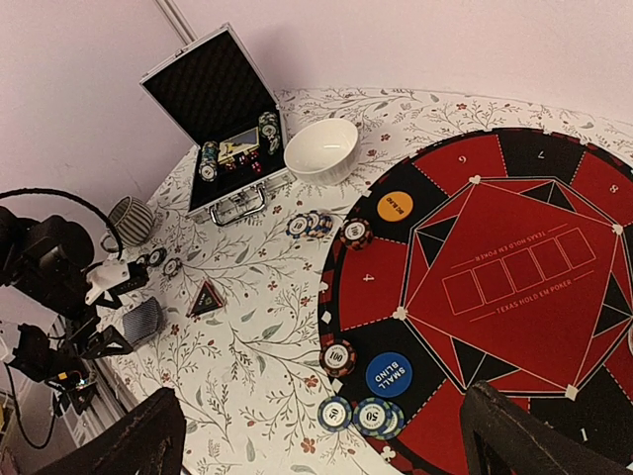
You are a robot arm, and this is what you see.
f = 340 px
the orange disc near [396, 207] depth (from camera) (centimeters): 44
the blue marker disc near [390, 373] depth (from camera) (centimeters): 32
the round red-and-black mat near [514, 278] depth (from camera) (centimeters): 32
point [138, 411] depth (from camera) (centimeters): 7
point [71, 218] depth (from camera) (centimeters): 64
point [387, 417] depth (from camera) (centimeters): 29
